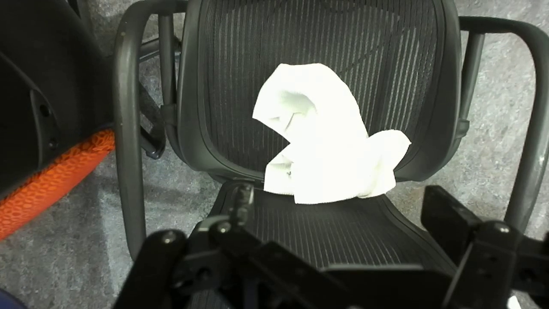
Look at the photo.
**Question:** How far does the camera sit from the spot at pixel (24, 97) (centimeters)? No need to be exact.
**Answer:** ~43 centimeters

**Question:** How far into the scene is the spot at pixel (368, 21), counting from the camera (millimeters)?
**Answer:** ~577 millimeters

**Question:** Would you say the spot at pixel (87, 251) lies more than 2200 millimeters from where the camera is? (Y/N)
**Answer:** N

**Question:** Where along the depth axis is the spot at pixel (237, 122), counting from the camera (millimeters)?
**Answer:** ~623 millimeters

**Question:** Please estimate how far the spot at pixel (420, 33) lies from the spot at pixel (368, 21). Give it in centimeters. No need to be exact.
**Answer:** ~10 centimeters

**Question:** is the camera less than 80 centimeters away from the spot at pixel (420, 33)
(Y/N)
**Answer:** Y

